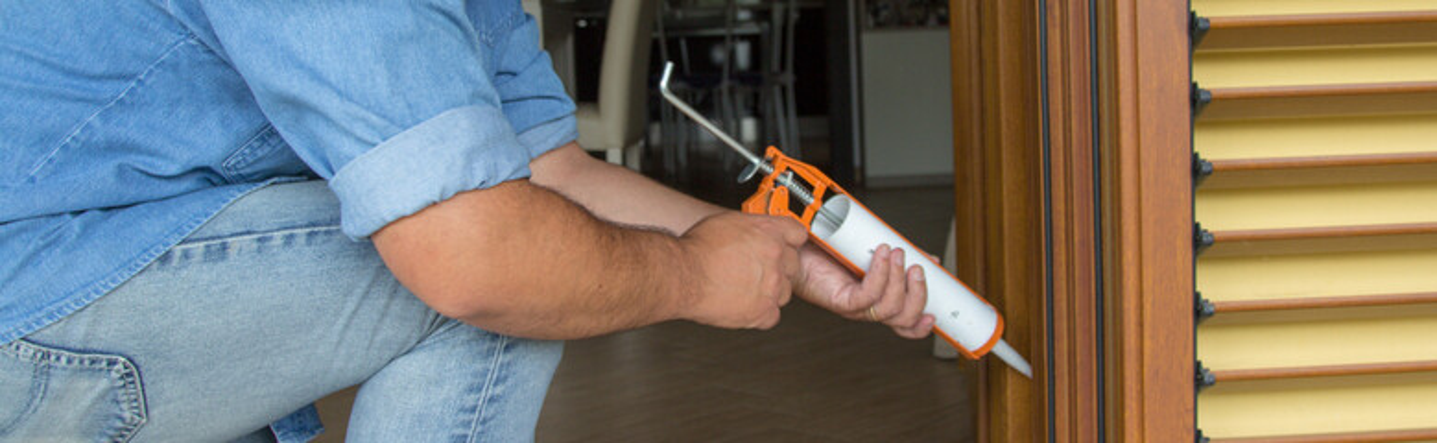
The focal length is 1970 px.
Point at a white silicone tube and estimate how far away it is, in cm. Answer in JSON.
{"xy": [941, 283], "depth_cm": 190.2}
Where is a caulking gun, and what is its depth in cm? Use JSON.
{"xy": [862, 240], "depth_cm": 185.3}
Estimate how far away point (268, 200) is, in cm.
162.4
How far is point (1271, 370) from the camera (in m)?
1.673
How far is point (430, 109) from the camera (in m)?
1.476
